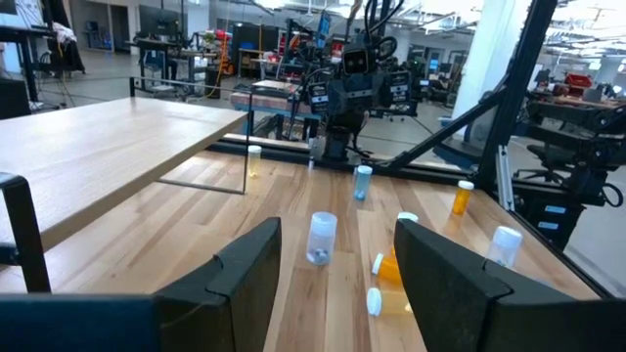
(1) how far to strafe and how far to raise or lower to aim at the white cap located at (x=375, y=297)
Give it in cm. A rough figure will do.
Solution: Right: 5 cm / down: 18 cm.
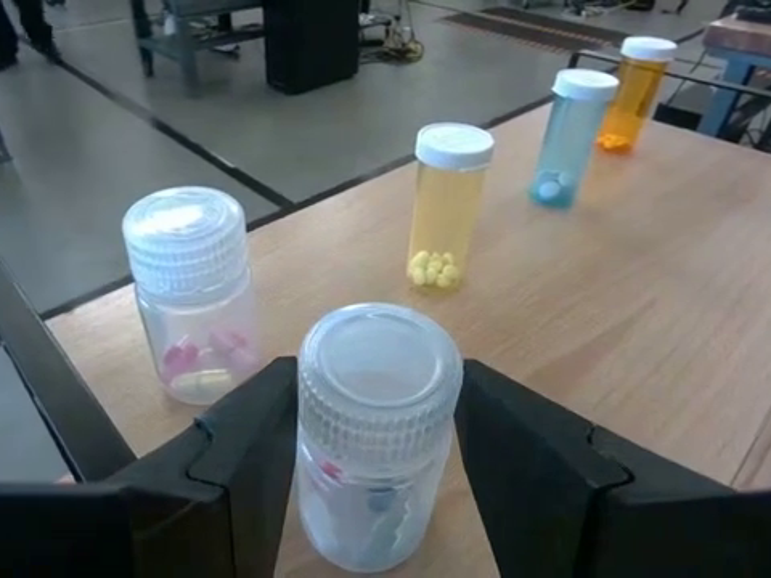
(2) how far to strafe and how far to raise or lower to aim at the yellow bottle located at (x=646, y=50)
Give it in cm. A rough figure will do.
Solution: Right: 16 cm / up: 8 cm.
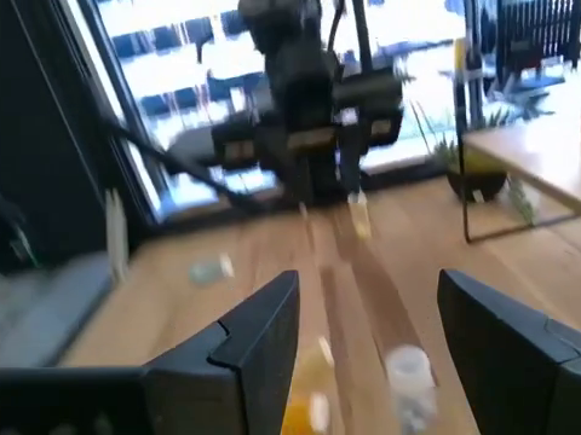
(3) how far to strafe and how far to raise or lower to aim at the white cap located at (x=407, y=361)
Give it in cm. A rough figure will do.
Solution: Right: 4 cm / down: 14 cm.
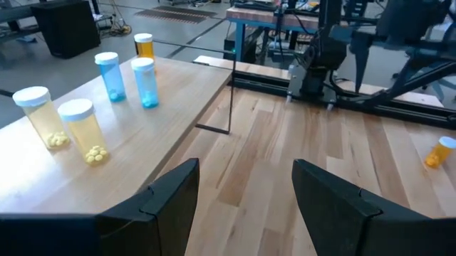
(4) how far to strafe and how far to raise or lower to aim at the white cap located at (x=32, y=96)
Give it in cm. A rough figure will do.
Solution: Left: 19 cm / up: 1 cm.
